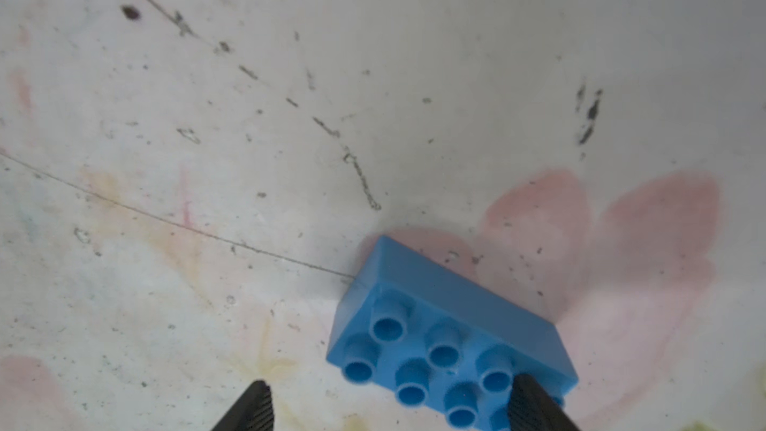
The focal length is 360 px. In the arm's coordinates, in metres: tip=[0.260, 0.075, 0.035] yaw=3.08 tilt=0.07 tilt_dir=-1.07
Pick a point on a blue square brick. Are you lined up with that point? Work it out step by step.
Blue square brick: at (428, 335)
Going straight down, the gripper lands at: (388, 383)
Gap right in the image ≈ 0.010 m
Gap up in the image ≈ 0.015 m
Image right, in the arm's axes = (cos(yaw), sin(yaw)) = (cos(3.08), sin(3.08)) = (-0.998, 0.062)
Image up, in the arm's axes = (-sin(yaw), cos(yaw)) = (-0.062, -0.998)
Move = gap right × image right + gap up × image up = 0.010 × (-0.998, 0.062) + 0.015 × (-0.062, -0.998) = (-0.011, -0.014) m
New position = tip + move = (0.260, 0.075) + (-0.011, -0.014) = (0.249, 0.061) m
Distance to move = √((-0.011)² + (-0.014)²) = 0.018 m
Lined up (within 0.02 m)? 0.018 < 0.02, so yes
